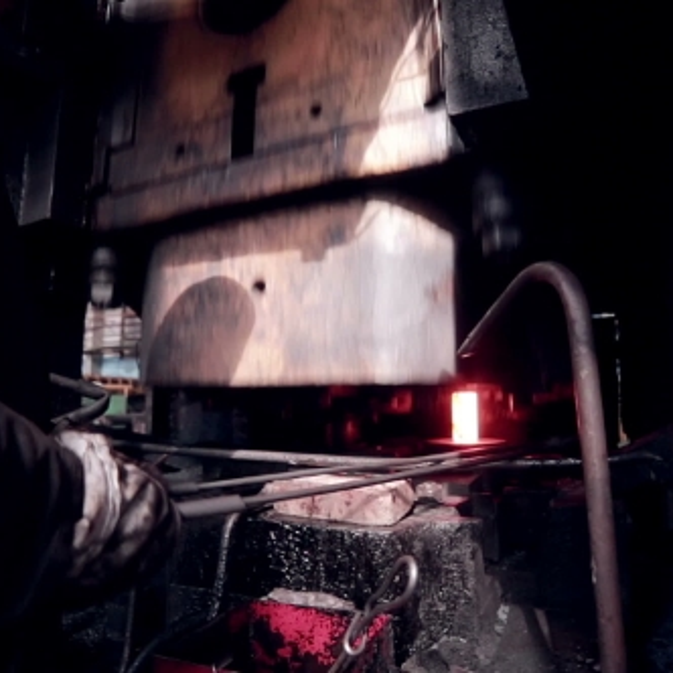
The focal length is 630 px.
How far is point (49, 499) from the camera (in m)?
0.522
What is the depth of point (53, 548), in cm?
52.5
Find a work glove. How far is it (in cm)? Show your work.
Pixel: (116, 519)
Endpoints: (104, 436), (122, 588)
Span in the image = √((122 - 104)² + (588 - 436)²) = 153 px
Actual span ≈ 14.0 cm
Distance = focal length × actual span / span in the image = 630 × 14.0 / 153 = 57.6 cm
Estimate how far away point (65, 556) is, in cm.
53.3
